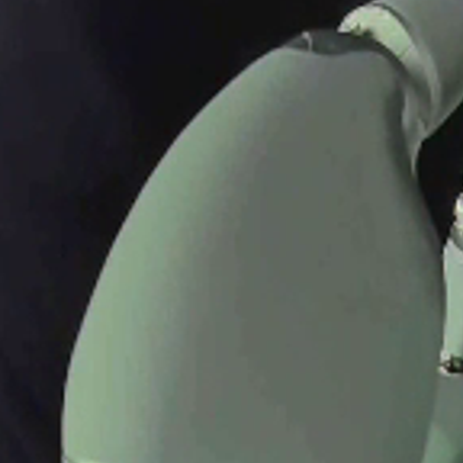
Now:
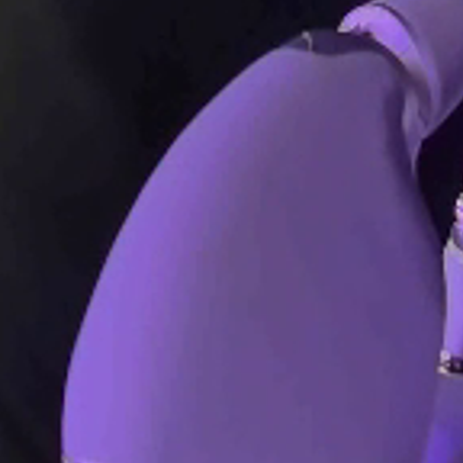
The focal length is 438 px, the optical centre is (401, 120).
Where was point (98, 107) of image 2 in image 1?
[110, 90]
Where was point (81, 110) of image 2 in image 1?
[94, 95]
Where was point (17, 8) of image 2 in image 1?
out of view
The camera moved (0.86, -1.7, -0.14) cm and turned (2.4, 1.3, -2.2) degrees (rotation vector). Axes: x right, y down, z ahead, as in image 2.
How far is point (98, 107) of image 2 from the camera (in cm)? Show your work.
Same point in image 1: (110, 90)
Lens distortion: too large to triangulate
Depth ~ 66.2 cm
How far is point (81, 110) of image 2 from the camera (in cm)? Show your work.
Same point in image 1: (94, 95)
Lens distortion: too large to triangulate
Depth ~ 66.2 cm
